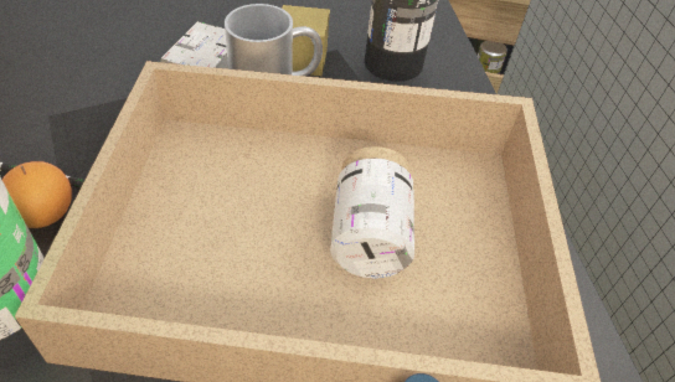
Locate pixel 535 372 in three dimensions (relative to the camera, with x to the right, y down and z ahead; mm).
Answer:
(131, 120, 392)

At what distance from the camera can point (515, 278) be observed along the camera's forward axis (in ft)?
1.73

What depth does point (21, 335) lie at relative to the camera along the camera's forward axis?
42.2 centimetres

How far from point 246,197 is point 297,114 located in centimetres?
11.1

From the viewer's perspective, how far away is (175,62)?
25.90 inches

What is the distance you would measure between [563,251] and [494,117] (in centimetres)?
17.9

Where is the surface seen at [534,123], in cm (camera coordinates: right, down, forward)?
(18.9, -6.6, 55.7)

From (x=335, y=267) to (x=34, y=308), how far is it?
249mm

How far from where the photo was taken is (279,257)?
0.52 meters

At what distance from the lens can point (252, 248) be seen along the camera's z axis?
1.719ft

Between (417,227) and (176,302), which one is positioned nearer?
(176,302)

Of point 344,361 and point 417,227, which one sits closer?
point 344,361

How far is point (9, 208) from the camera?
1.215 feet

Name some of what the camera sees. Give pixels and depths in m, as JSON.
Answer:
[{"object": "jar", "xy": [374, 213], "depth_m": 0.471}, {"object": "mug", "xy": [271, 50], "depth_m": 0.582}]

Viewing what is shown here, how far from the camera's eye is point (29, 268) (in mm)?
402

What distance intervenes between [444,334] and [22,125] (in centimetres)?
49.9

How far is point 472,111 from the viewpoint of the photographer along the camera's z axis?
1.921 feet
